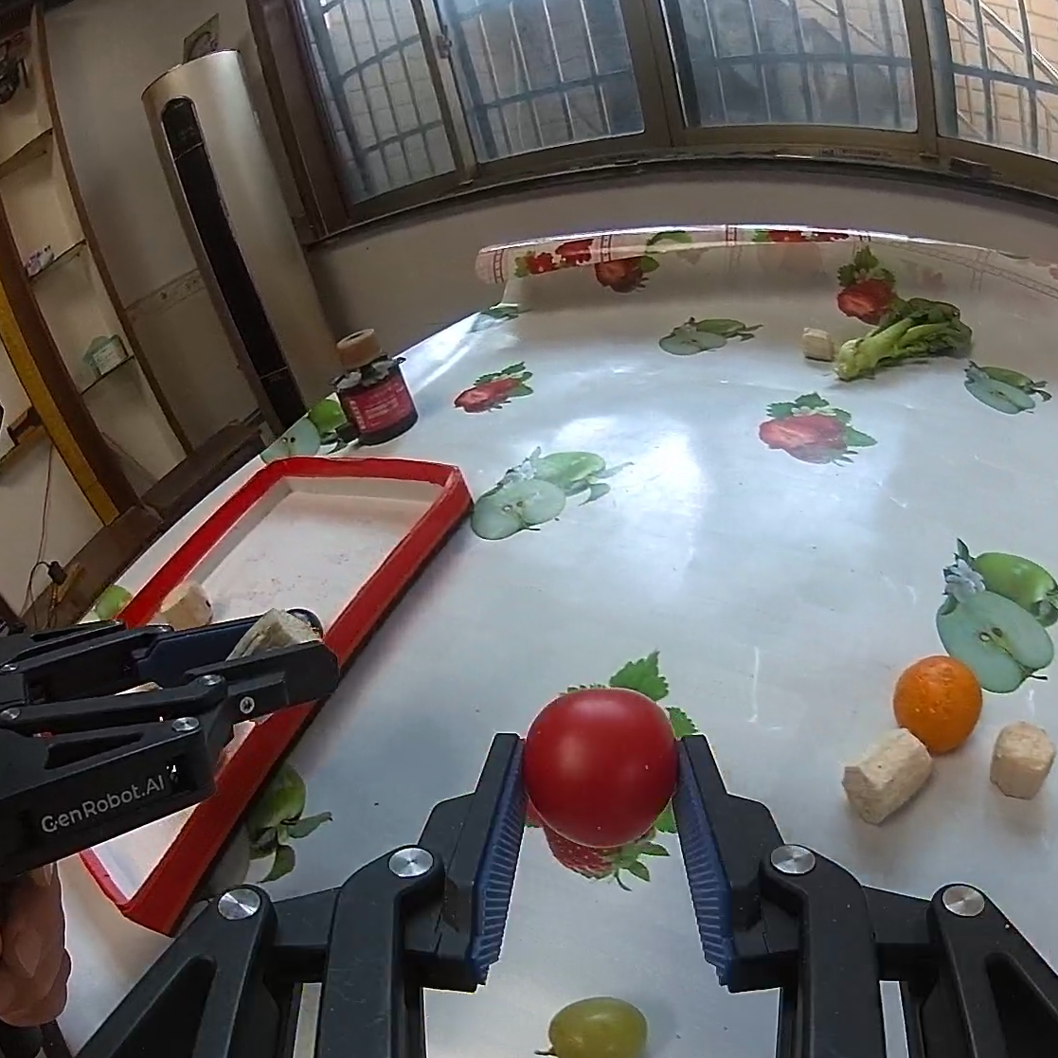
Query: To focus on the orange at pixel 936,699 instead of the red tomato at pixel 599,754, should a photographer set the lens nearer or farther?
Result: farther
Query: To drag a cursor across this photo from the green grape at pixel 599,1036 to the orange at pixel 936,699, which way would you move the mouse, left or right?
Result: right
